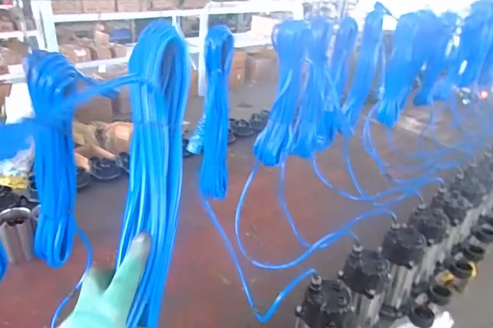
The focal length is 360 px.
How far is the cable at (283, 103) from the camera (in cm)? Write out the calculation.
Opposite edges: (293, 19), (268, 166)
Physical span ≈ 37.2 cm
Span in pixels = √((293 - 268)² + (166 - 19)²) = 149 px
Distance from the camera = focal length · physical span / span in pixels = 360 · 37.2 / 149 = 89.9 cm
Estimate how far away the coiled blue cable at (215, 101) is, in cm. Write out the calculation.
Opposite edges: (220, 24), (214, 199)
Physical span ≈ 35.3 cm
Span in pixels = √((220 - 214)² + (199 - 24)²) = 175 px
Distance from the camera = focal length · physical span / span in pixels = 360 · 35.3 / 175 = 72.6 cm
